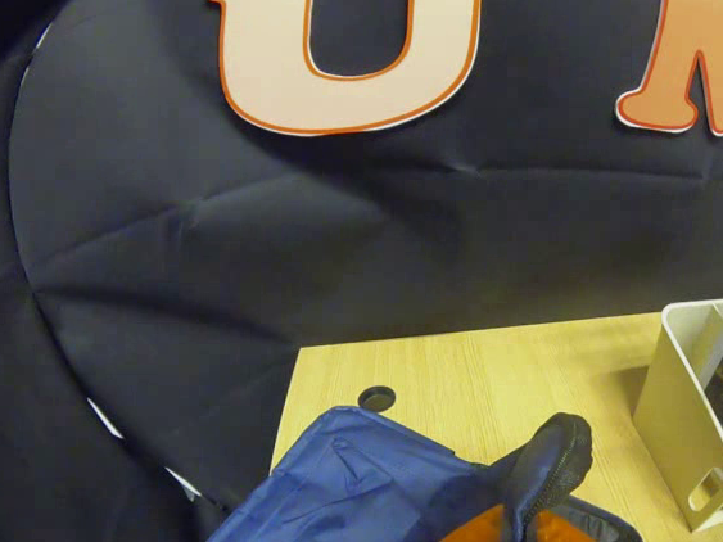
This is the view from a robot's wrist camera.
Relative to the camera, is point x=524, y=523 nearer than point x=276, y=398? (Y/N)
Y

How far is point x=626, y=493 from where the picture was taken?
Roughly 33.3 cm from the viewpoint.

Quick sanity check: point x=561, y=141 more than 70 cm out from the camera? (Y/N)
N

